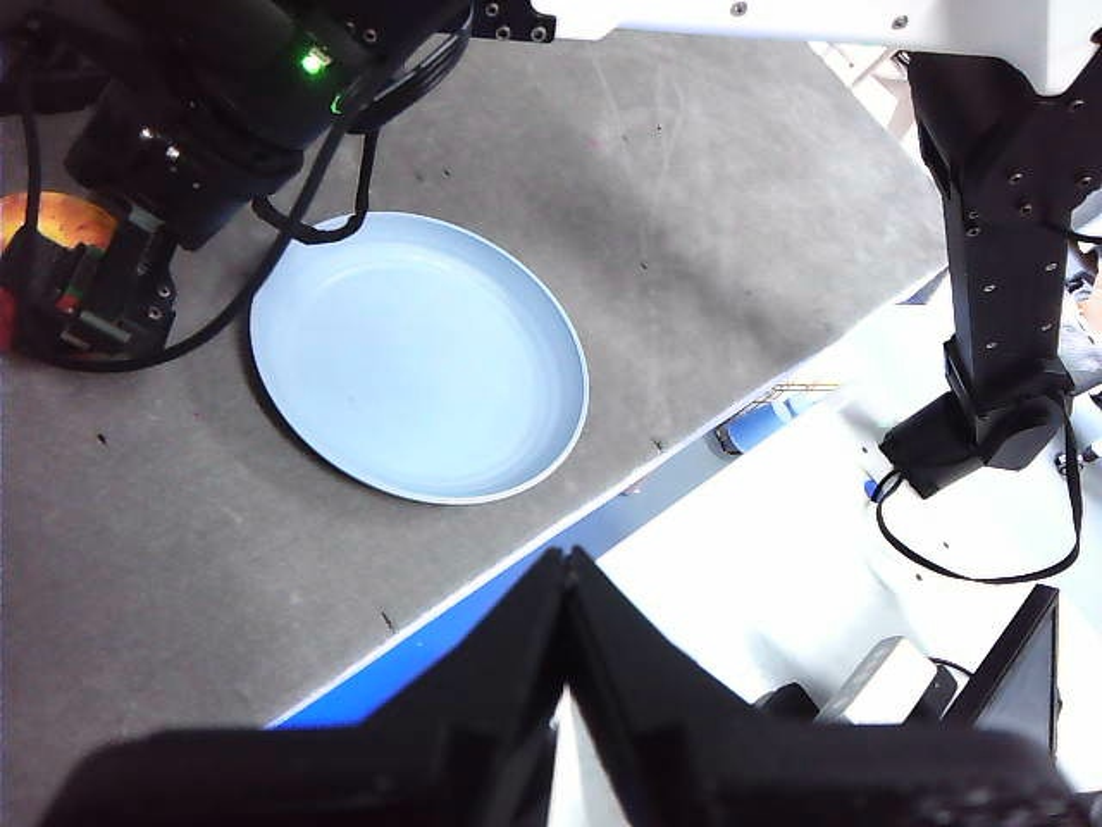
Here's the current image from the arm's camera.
The breadth of the blue plate is about nineteen centimetres.
In this image, the depth of the blue plate is roughly forty-six centimetres.
Along the camera's viewing axis, the worktop is seventy-two centimetres out.
Seen from the camera, the apple lies at a depth of thirty-four centimetres.
